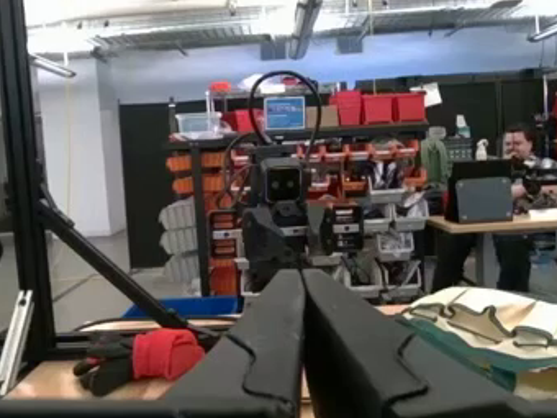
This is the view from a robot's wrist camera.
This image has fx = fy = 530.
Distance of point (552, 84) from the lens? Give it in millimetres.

4914

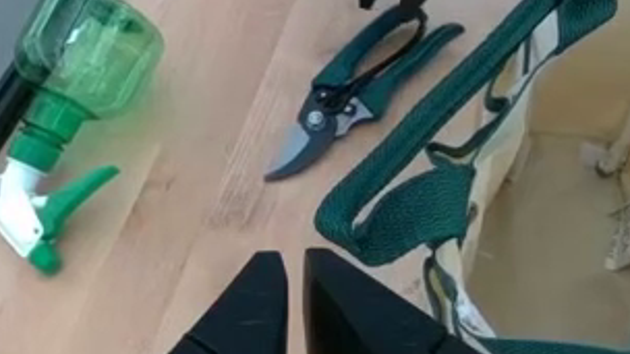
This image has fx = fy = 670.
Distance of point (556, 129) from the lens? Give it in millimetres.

401

